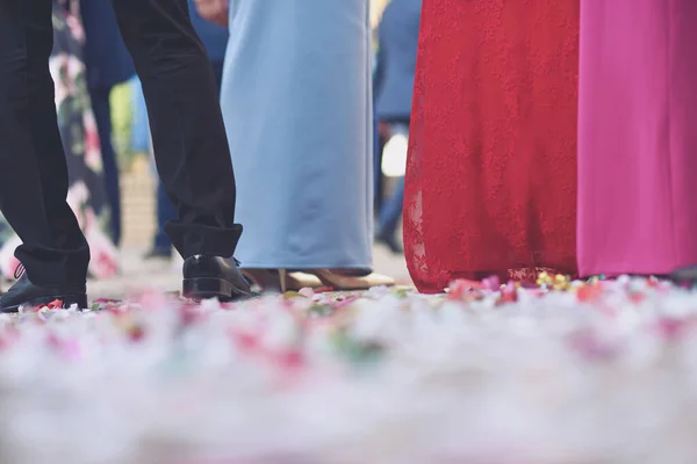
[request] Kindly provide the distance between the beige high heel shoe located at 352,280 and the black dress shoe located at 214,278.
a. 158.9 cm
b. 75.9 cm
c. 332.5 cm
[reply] b
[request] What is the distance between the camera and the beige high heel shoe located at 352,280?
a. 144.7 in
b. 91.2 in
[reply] a
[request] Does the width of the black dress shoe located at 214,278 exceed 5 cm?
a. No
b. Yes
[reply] b
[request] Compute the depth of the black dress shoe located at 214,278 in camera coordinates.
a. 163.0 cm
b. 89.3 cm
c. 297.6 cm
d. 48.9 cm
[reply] c
